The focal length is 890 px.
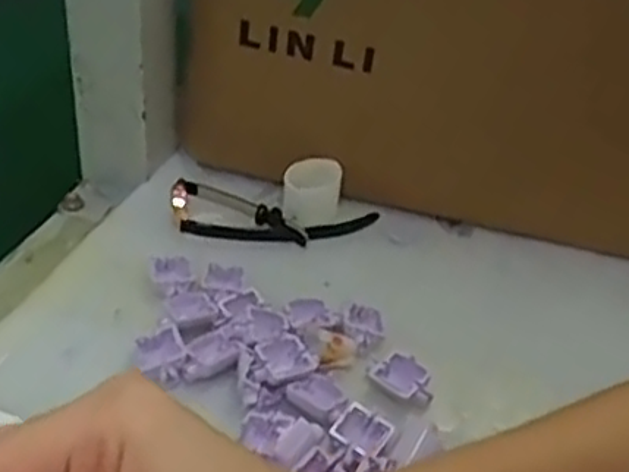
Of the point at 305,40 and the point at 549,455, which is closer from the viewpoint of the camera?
the point at 549,455

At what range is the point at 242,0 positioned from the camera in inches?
17.03

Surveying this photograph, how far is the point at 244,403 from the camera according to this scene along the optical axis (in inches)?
13.84

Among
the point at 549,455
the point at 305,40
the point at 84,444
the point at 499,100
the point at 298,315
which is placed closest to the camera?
the point at 84,444

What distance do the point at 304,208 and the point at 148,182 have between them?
8.7cm

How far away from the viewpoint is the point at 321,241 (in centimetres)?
45.0

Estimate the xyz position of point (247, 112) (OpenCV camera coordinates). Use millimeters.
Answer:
(-36, -66, 473)

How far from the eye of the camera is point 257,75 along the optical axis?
45.5cm

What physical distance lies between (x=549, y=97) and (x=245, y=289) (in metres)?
0.29

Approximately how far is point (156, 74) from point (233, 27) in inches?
1.91

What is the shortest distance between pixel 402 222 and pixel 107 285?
155 millimetres

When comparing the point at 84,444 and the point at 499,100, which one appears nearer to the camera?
the point at 84,444

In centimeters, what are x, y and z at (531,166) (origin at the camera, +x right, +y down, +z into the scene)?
(16.5, -5.3, 68.0)

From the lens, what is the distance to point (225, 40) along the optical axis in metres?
0.45

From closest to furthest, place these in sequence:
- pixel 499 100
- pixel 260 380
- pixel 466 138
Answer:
pixel 260 380
pixel 499 100
pixel 466 138

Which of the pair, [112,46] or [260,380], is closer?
[260,380]

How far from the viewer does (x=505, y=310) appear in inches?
17.45

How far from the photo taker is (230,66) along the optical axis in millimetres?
457

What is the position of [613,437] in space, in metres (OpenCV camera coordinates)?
(0.095, 0.064, 0.283)

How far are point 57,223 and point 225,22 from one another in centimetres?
13.4

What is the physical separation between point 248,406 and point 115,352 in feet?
0.23

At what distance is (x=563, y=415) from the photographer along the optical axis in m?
0.29

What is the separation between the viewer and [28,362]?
370mm
